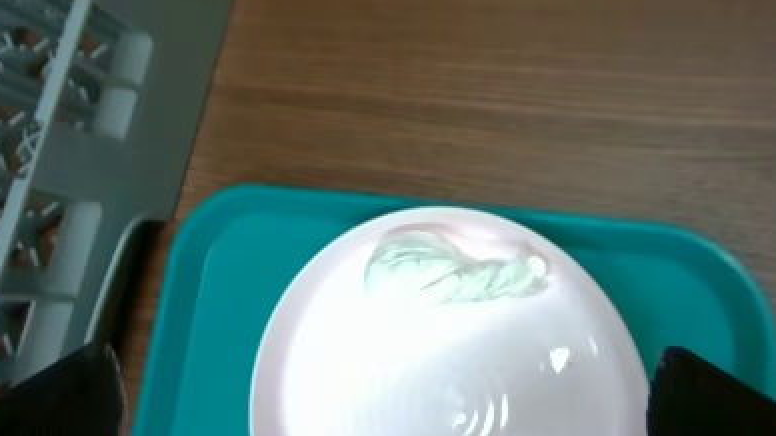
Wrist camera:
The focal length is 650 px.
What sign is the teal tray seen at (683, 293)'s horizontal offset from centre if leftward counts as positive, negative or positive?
negative
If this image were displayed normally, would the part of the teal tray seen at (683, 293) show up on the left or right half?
right
